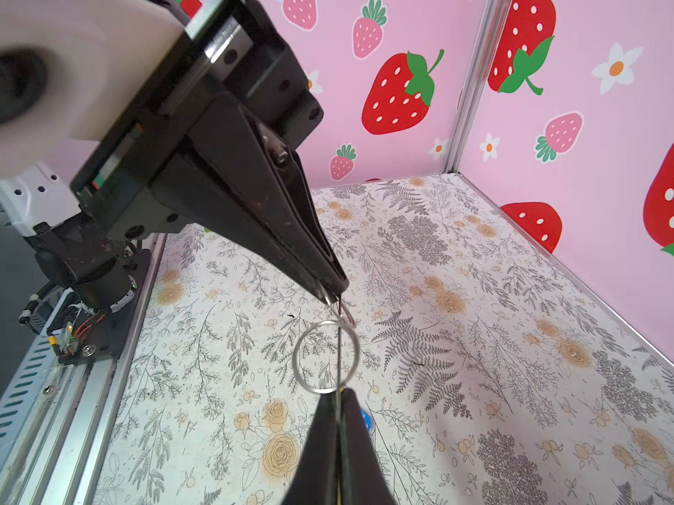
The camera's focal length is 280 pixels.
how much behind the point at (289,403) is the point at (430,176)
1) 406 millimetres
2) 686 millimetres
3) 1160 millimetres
1)
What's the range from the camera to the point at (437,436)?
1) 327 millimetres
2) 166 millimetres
1)
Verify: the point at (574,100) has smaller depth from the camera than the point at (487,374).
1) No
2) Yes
1)
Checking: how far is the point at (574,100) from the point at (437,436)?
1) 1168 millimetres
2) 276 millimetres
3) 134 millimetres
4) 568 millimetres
4)
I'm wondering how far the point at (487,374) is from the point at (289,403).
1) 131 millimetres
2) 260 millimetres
2)
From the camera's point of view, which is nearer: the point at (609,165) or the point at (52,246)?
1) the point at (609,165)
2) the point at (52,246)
2)
